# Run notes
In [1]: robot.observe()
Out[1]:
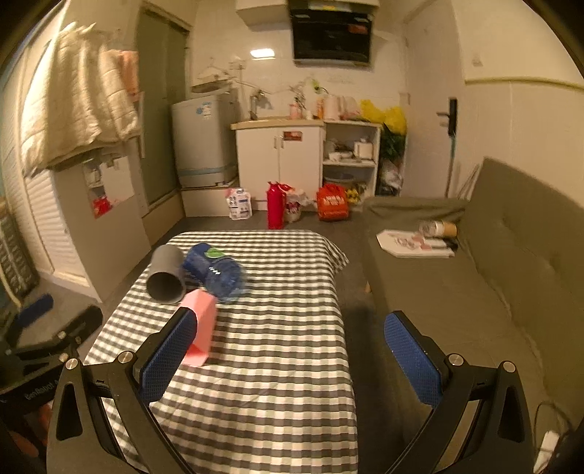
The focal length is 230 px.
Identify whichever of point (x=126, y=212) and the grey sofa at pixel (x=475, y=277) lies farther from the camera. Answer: In this photo, of point (x=126, y=212) and the grey sofa at pixel (x=475, y=277), the more distant one is point (x=126, y=212).
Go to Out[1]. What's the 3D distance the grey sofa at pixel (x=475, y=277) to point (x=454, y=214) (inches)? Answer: The grey sofa at pixel (x=475, y=277) and point (x=454, y=214) are 14.4 inches apart.
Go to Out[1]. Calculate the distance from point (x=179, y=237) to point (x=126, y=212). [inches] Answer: Taking depth into account, point (x=179, y=237) and point (x=126, y=212) are 40.7 inches apart.
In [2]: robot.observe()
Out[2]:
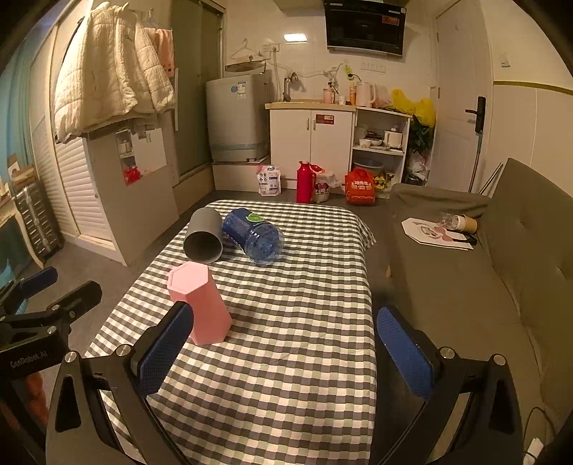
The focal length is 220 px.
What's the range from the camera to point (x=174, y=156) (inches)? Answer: The camera sees point (x=174, y=156) at a depth of 57.2 inches.
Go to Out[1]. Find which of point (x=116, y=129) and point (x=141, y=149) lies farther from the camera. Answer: Of the two, point (x=116, y=129) and point (x=141, y=149), the farther is point (x=141, y=149).
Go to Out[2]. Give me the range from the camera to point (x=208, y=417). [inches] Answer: Along the camera's viewing axis, point (x=208, y=417) is 6.6 inches out.
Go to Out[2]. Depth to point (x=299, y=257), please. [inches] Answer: Measured from the camera, point (x=299, y=257) is 15.6 inches away.
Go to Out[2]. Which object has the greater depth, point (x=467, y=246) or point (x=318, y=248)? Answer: Given point (x=467, y=246) and point (x=318, y=248), the farther one from the lens is point (x=467, y=246).
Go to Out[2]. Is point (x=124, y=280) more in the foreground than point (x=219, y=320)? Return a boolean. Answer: False
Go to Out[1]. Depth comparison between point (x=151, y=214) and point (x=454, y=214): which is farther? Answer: Ranking point (x=151, y=214) and point (x=454, y=214) by depth, the farther comes out as point (x=151, y=214).
